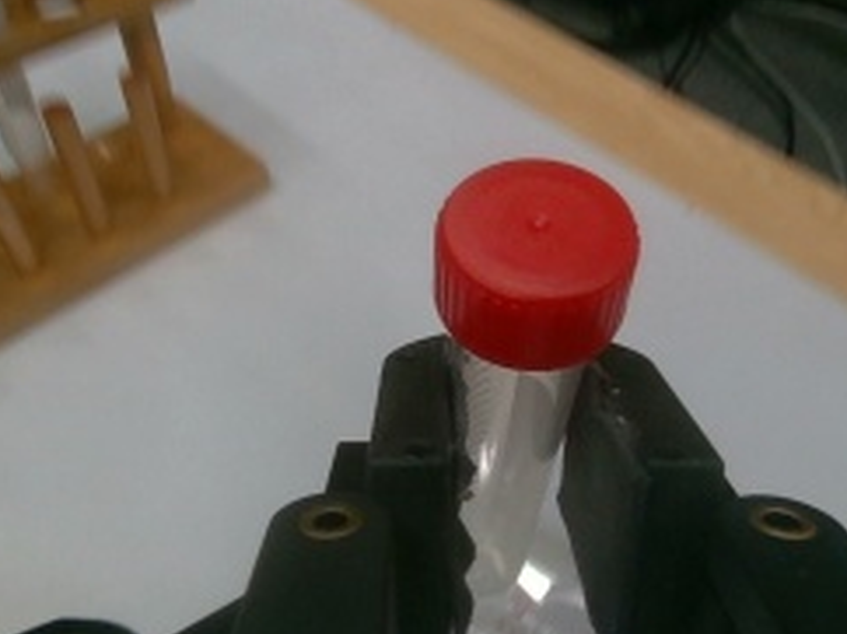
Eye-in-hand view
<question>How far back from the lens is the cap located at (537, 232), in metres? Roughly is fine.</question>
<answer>0.07 metres</answer>
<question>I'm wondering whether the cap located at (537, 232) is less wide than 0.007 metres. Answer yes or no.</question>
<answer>No</answer>
